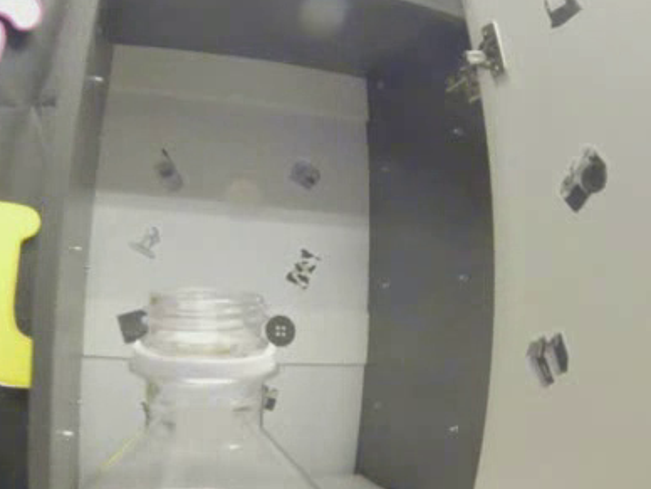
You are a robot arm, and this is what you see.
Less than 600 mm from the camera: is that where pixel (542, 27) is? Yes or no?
Yes.
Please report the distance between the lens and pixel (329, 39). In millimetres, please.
~627 mm.
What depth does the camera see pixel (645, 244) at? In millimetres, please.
~323 mm.
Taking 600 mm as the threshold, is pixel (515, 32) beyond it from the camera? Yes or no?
No.
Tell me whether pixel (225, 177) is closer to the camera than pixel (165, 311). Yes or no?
No.
